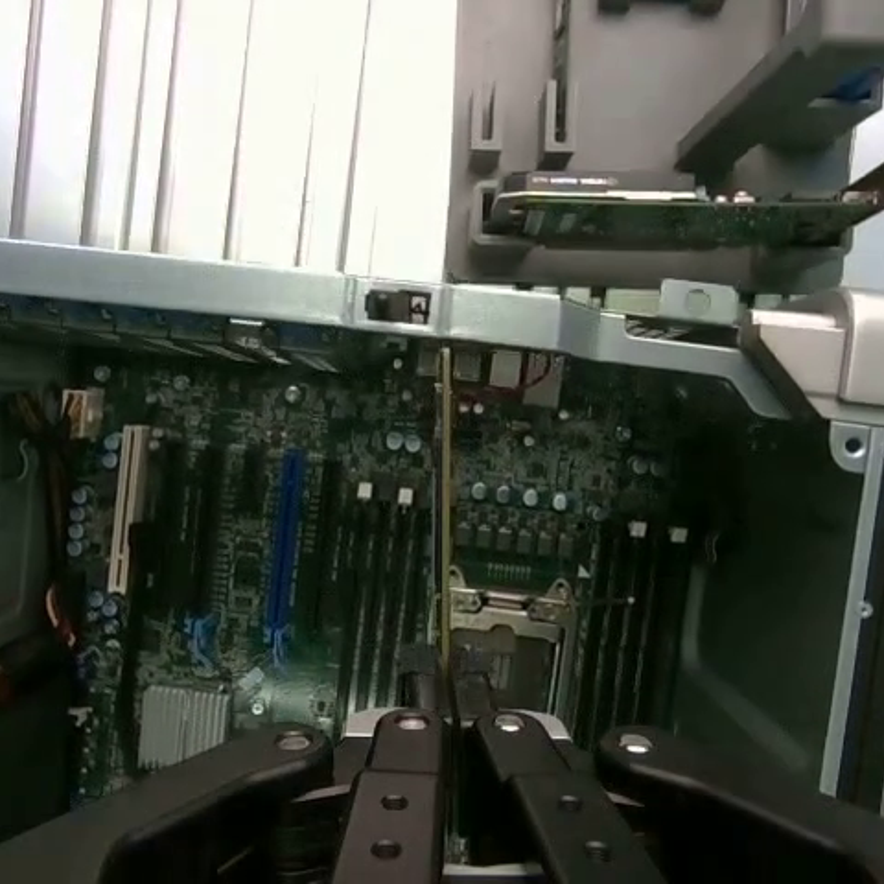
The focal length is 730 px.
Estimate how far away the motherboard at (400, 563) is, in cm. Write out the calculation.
Physical size ≈ 31.3 cm
Edges: (79, 576), (682, 553)
Size in the image = √((682 − 79)² + (576 − 553)²) = 603 px
Distance from the camera = focal length × physical size ÷ size in the image = 730 × 31.3 ÷ 603 = 37.9 cm
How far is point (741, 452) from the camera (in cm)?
33.1
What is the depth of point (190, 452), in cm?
37.8
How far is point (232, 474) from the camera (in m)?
0.38
